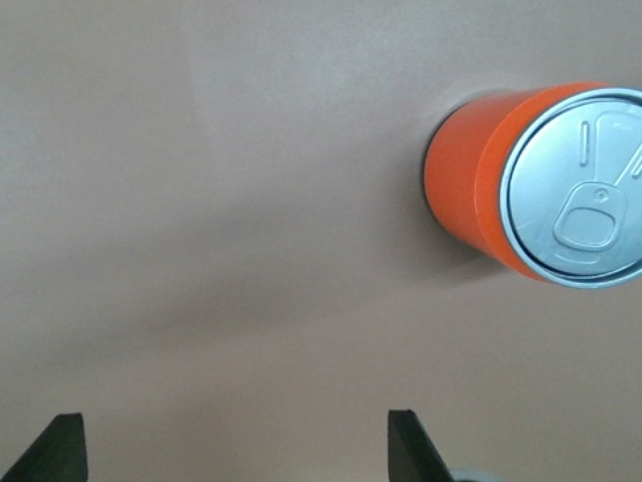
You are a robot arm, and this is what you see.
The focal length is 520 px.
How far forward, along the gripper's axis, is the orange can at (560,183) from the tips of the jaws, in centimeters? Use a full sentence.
Ignoring sideways offset, the orange can at (560,183) is ahead of the fingertips along the gripper's pointing direction by 25.8 centimeters.
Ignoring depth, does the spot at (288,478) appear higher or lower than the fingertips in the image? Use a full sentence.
The spot at (288,478) is lower in the image.
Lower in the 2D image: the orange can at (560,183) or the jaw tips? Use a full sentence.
The jaw tips are lower in the 2D image.
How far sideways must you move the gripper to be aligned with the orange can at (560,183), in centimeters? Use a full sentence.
The TCP must translate sideways to align with the orange can at (560,183), by 24.8 centimeters right.
